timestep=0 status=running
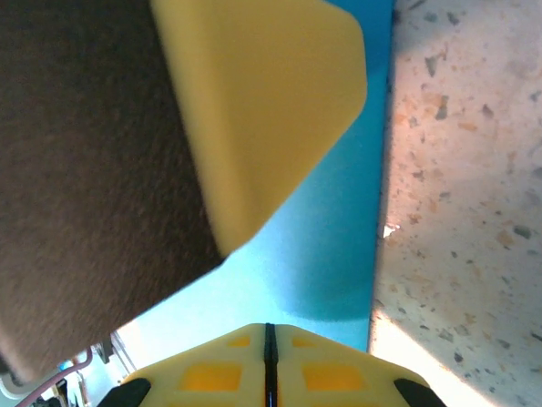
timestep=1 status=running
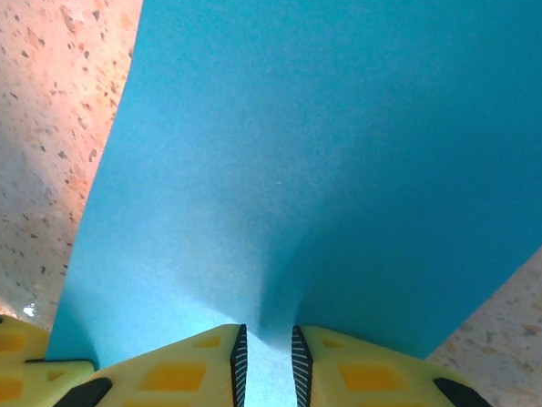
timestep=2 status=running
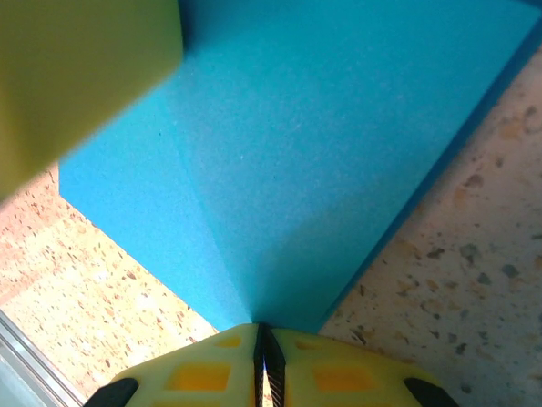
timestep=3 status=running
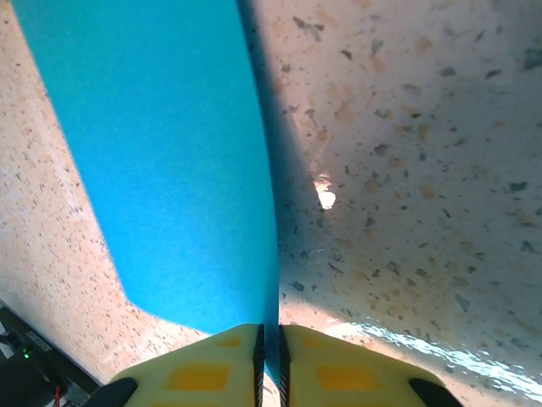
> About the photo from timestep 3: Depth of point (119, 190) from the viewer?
13.4 cm
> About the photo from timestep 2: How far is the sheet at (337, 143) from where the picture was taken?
6.0 cm
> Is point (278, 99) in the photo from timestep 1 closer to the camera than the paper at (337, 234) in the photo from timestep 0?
Yes
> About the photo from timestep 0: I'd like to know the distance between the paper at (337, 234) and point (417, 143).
3.4 cm
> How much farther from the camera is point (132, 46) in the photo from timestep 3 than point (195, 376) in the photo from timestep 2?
2.7 cm
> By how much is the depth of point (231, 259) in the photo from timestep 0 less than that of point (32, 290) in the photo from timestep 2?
3.2 cm
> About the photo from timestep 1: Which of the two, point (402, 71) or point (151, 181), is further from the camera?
Point (151, 181)
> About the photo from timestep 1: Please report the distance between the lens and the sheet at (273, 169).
8.1 cm
